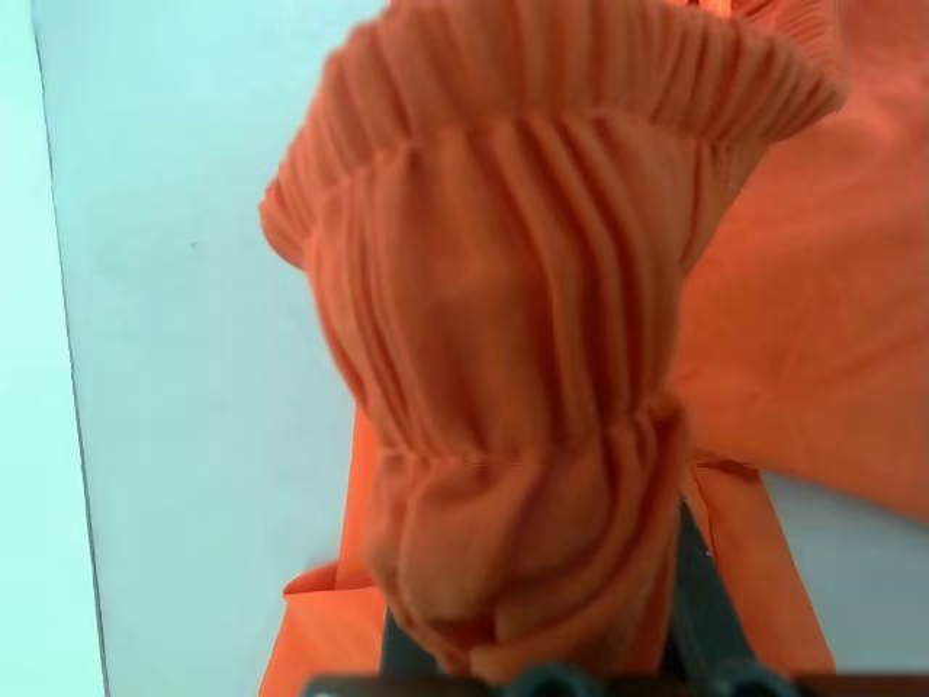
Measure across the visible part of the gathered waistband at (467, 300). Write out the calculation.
Real span: about 5.4 cm
Edge pixels: (267, 235), (666, 366)
Apparent span = sqrt((666 - 267)^2 + (366 - 235)^2) = 420 px
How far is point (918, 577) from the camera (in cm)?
14.8
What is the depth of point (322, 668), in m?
0.146
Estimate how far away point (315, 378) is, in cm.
22.6
